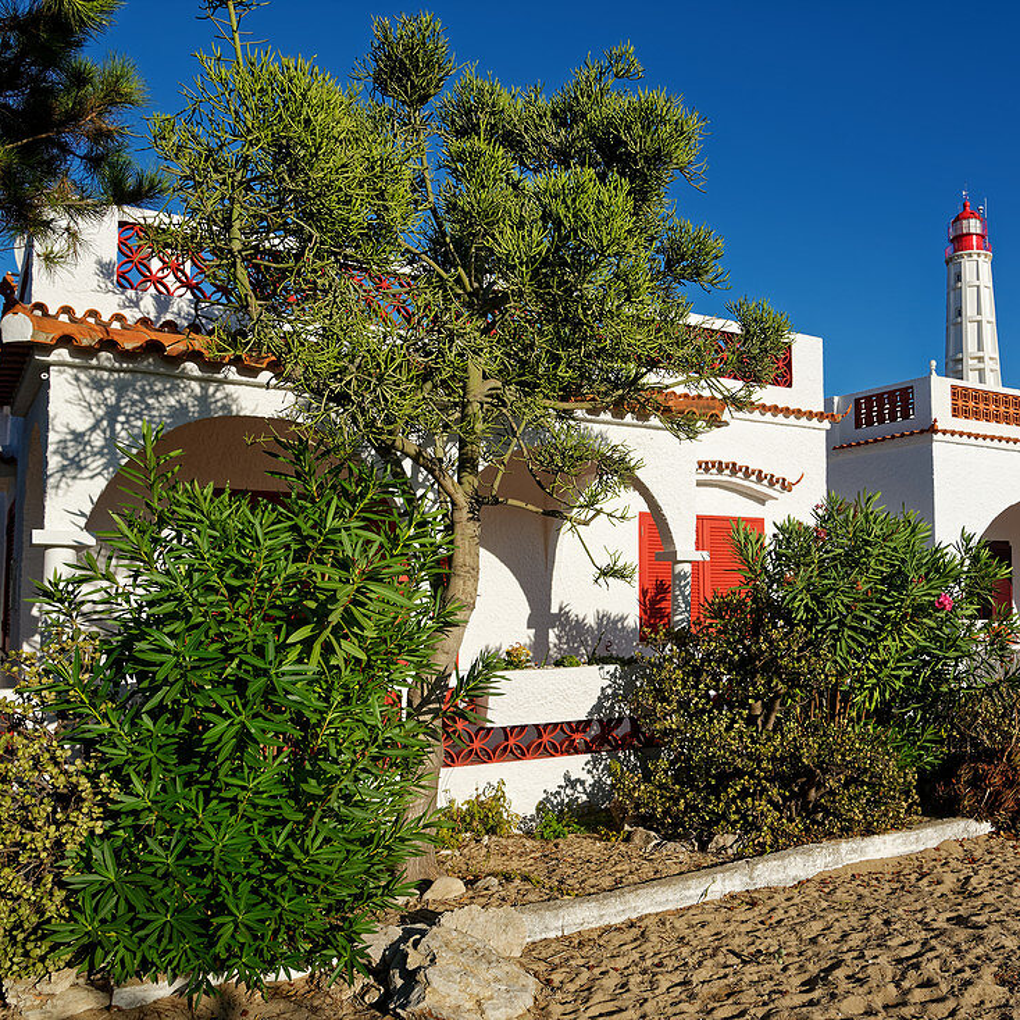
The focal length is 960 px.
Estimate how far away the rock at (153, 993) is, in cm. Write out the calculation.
Endpoints: (112, 993), (186, 982)
Real span ≈ 36.4 cm
Apparent span = √((186 - 112)² + (993 - 982)²) = 75 px
Depth = focal length · real span / apparent span = 960 · 36.4 / 75 = 465.9 cm
